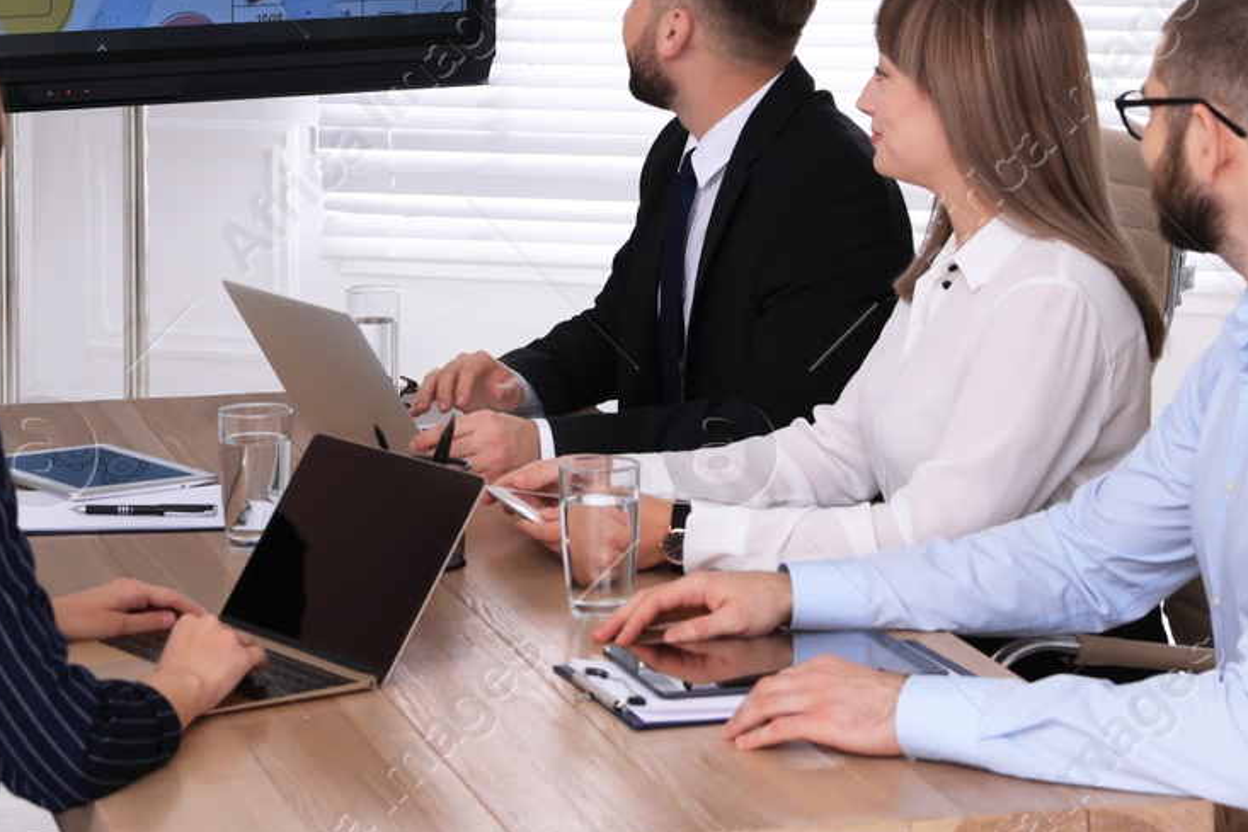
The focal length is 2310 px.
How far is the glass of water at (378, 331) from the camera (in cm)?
262.3
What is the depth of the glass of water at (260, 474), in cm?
229.1
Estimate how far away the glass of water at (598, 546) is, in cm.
199.0
